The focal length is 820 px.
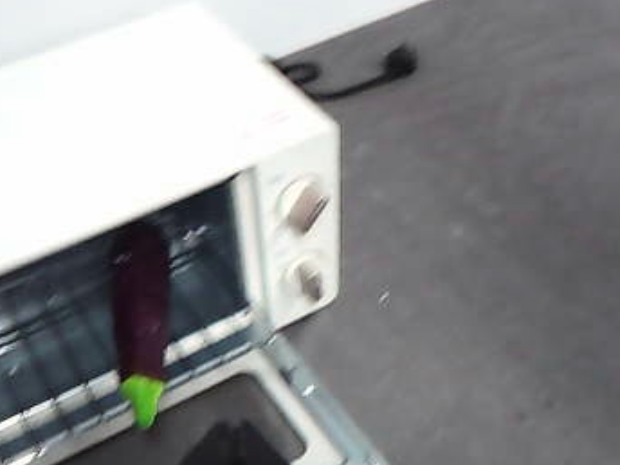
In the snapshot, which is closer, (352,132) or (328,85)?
(352,132)

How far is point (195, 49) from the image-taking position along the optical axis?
60.6cm

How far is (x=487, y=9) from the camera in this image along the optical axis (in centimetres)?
103.5

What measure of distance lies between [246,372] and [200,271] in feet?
0.310

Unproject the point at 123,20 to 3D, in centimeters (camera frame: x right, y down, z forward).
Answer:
(-19.4, -22.0, 85.1)

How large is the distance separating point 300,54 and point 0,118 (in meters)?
0.495

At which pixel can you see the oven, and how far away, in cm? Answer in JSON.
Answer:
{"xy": [29, 166], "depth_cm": 51.6}

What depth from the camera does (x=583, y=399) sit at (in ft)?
2.065

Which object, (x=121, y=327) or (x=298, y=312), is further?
(x=298, y=312)

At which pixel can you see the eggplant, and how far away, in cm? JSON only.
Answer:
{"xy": [141, 303], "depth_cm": 55.6}

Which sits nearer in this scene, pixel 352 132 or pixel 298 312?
pixel 298 312

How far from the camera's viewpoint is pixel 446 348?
666 millimetres

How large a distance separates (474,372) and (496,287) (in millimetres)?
93

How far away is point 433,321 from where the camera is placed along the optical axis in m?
0.686

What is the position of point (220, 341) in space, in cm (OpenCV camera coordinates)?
(-6.8, 8.4, 62.0)

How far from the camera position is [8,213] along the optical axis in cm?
48.4

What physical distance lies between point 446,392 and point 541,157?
0.300m

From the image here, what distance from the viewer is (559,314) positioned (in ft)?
2.258

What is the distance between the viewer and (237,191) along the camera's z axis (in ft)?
1.726
